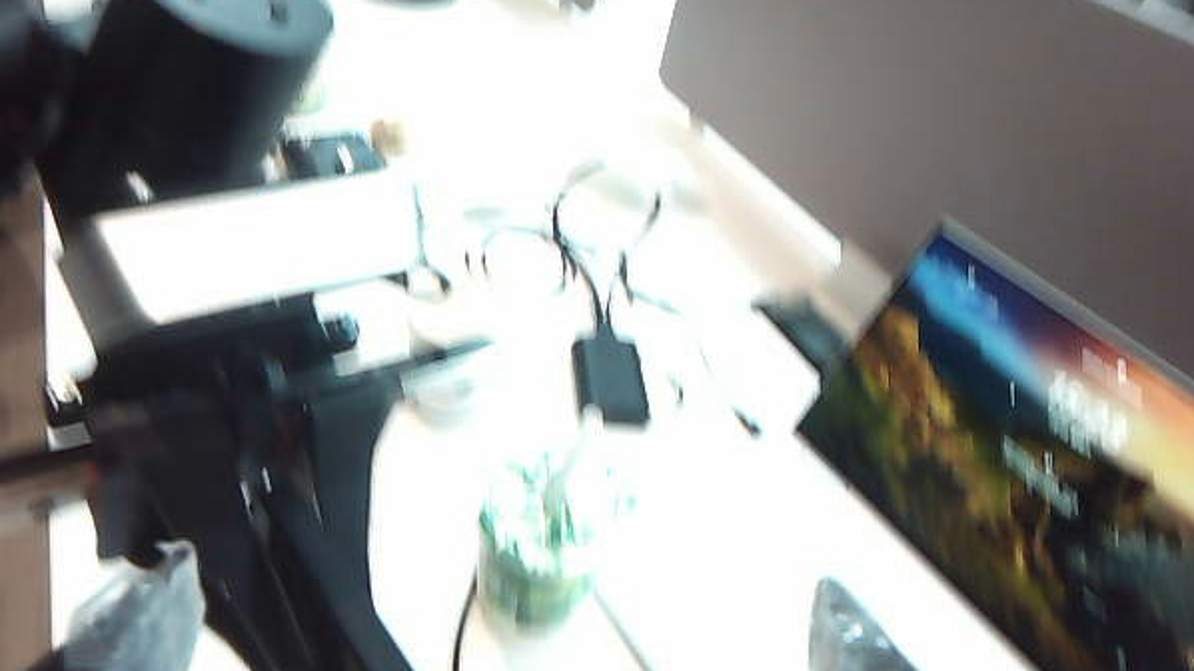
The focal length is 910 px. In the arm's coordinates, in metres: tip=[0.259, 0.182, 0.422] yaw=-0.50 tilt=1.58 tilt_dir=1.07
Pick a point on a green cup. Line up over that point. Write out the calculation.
Green cup: pixel (536, 538)
Where the gripper would land: below the image
Gap right in the image ~ 0.030 m
Gap up in the image ~ 0.258 m
Image right, in the arm's axes = (cos(yaw), sin(yaw)) = (cos(-0.50), sin(-0.50)) = (0.878, -0.479)
Image up, in the arm's axes = (-sin(yaw), cos(yaw)) = (0.479, 0.878)
Move = gap right * image right + gap up * image up = 0.030 * (0.878, -0.479) + 0.258 * (0.479, 0.878) = (0.150, 0.212) m
Goal = tip + move = (0.259, 0.182) + (0.150, 0.212) = (0.409, 0.394) m
Length of the move = sqrt(0.150**2 + 0.212**2) = 0.260 m
Lined up before the move (within 0.02 m)? 0.260 >= 0.02, so no
